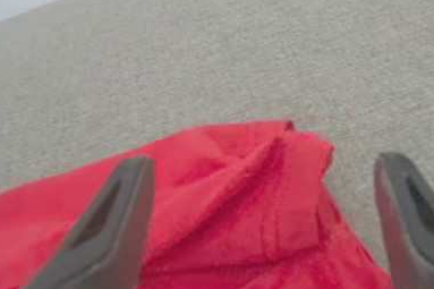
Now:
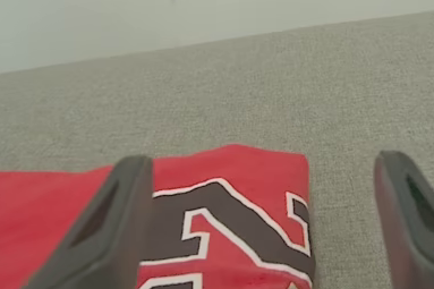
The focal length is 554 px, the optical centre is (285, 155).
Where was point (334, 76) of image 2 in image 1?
[106, 51]
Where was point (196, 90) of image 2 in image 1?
out of view
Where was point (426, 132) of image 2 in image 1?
[195, 107]
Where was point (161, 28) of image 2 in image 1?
out of view
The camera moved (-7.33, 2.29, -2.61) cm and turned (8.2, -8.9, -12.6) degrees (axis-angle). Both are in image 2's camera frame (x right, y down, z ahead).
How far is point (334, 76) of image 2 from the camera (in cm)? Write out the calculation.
Same point in image 1: (106, 51)
Lens distortion: small
Without the rotation = (106, 51) rotated by (-8.2, 8.9, 12.6) degrees = (216, 108)
Disparity in x = 216 - 334 = -118 px
Pixels from centre = 216 - 285 = -69 px
Depth = (focal length * move right - pixels from centre * move ahead) / disparity = (554 * (-7.33) - (-69) * (-2.61)) / (-118) = (-4060.82 - 180.09) / (-118) = -4240.91 / (-118) = 35.9 cm
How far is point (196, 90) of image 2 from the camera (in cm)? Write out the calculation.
Same point in image 1: out of view, so can't triangulate
Depth by eye ≈ 36.7 cm
